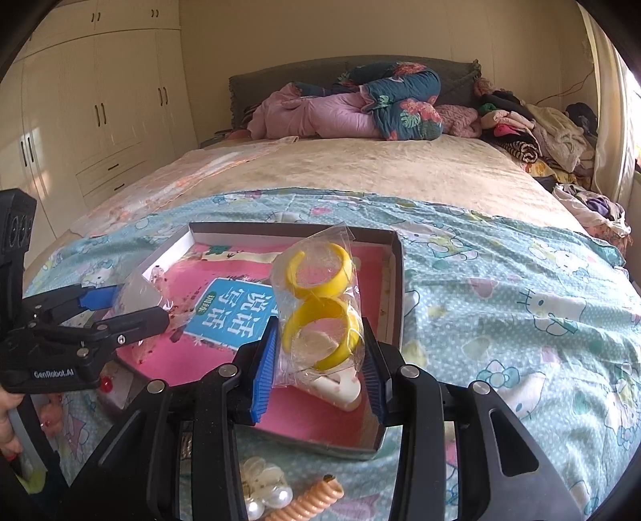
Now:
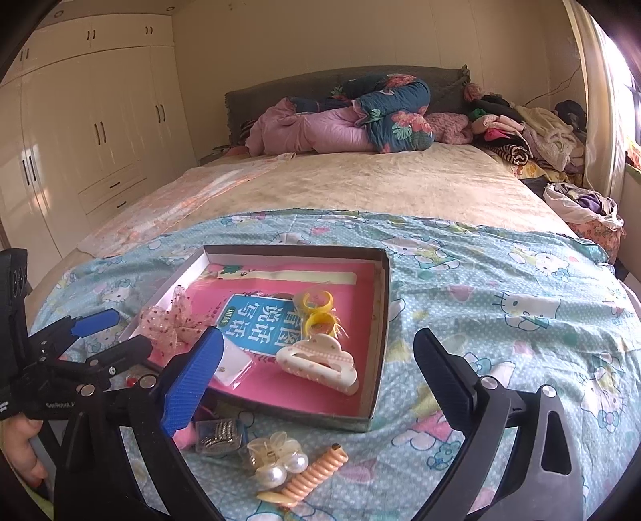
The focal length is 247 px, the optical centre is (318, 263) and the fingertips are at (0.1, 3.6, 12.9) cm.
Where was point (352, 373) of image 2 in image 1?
[355, 386]
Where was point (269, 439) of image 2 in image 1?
[243, 465]
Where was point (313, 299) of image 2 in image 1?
[308, 285]
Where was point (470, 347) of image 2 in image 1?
[495, 353]
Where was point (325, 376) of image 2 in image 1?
[319, 388]
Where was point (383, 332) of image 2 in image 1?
[394, 330]
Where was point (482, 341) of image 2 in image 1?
[507, 346]
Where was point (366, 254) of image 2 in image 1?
[373, 236]
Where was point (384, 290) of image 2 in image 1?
[395, 278]
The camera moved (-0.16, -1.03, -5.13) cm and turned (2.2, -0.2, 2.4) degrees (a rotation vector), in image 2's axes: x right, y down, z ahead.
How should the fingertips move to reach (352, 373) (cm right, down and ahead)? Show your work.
In image 1: (355, 386)
Lens distortion: significant, but it mostly cancels in the depth
With the camera's turn undone = (355, 386) rotated by (-2.2, 0.2, -2.4) degrees = (362, 396)
Shift in y = 396 - 373 = 23 px
Pixels from centre = 396 - 263 = 133 px
Depth = (focal length * move down - pixels from centre * move ahead) / shift = (247 * (-1.03) - 133 * (-5.13)) / 23 = (-254.41 - (-682.29)) / 23 = 427.88 / 23 = 18.6 cm
Right of the camera: about 2.8 cm
Down from the camera: about 9.0 cm
From the fingertips = (right, down, depth) - fingertips = (2.8, 9.0, 18.6) - (0.1, 3.6, 12.9) = (2.7, 5.4, 5.7) cm
Between the fingers? no
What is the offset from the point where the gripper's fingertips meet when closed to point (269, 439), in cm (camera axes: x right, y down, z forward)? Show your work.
In image 1: (243, 465)
Lens distortion: too large to triangulate
Estimated depth: about 14.6 cm
Right of the camera: about -3.6 cm
Down from the camera: about 13.1 cm
From the fingertips = (right, down, depth) - fingertips = (-3.6, 13.1, 14.6) - (0.1, 3.6, 12.9) = (-3.7, 9.5, 1.7) cm
Between the fingers? no
